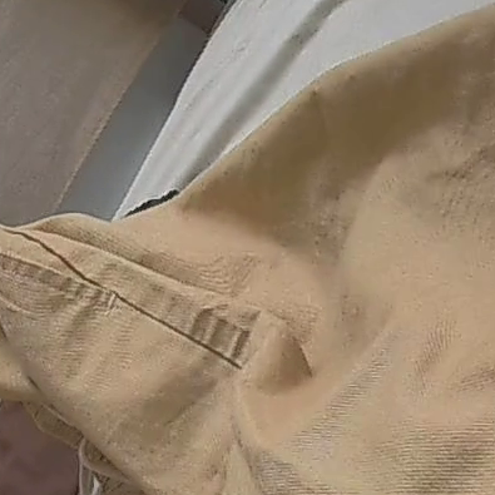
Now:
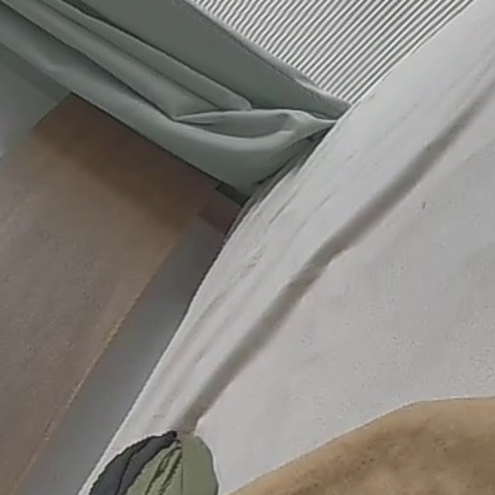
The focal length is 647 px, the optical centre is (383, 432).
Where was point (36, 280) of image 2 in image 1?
[17, 82]
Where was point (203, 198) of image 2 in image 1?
out of view
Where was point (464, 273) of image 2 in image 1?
out of view
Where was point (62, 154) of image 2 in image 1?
out of view
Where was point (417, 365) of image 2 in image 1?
hidden
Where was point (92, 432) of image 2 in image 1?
hidden
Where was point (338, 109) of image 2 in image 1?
out of view
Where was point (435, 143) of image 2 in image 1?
out of view
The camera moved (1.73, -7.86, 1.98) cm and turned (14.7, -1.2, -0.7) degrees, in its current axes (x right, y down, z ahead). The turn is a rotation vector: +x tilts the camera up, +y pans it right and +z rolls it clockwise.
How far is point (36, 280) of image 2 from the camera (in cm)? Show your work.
Match in image 1: (17, 82)
Lens distortion: too large to triangulate
Depth ≈ 108.2 cm
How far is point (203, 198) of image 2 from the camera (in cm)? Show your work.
Match in image 1: out of view, so can't triangulate
Depth ≈ 136.6 cm
